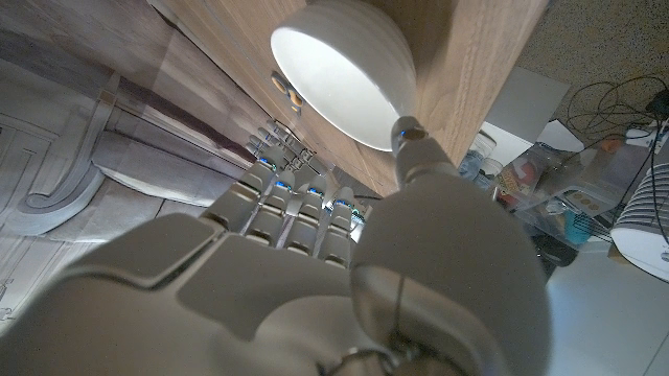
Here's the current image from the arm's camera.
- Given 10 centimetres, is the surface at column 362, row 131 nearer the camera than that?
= No
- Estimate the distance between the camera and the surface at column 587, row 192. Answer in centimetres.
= 107.1
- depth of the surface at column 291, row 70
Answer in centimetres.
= 22.6
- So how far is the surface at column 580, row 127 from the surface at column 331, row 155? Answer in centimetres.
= 133.7
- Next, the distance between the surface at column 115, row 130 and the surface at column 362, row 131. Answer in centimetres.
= 59.6
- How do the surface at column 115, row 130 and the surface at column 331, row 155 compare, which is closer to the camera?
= surface at column 115, row 130
